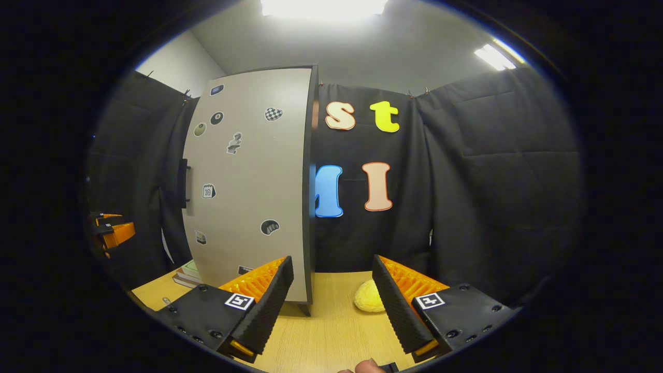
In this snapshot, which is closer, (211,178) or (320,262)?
(211,178)

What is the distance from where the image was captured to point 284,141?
0.257m

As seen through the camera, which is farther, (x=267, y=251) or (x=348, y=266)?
(x=348, y=266)

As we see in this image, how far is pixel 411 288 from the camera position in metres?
0.084

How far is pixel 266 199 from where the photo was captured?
0.269 metres

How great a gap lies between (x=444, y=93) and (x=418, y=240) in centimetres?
97.3

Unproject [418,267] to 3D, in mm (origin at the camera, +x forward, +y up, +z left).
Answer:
(707, -458, -453)

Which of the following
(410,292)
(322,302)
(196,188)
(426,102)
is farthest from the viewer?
(426,102)

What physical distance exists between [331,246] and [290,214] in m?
0.669

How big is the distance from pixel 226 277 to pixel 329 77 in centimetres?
129.4

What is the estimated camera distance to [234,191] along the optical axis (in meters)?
0.260

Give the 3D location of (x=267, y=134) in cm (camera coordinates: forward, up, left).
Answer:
(25.5, 10.8, 11.2)

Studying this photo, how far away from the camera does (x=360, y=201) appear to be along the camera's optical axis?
86.5 cm

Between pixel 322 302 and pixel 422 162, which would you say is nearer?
pixel 322 302

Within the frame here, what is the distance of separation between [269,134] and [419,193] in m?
0.805

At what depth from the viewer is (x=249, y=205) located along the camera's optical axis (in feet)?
0.869

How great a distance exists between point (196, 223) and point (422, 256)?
3.111ft

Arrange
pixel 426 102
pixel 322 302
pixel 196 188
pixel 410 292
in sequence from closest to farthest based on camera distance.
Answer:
pixel 410 292 < pixel 196 188 < pixel 322 302 < pixel 426 102

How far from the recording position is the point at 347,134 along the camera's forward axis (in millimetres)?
844

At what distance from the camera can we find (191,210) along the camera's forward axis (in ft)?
0.838

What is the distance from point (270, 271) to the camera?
0.370ft

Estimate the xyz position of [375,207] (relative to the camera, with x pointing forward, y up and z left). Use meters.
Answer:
(0.870, -0.103, -0.231)

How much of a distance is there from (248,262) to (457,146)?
92.1 centimetres
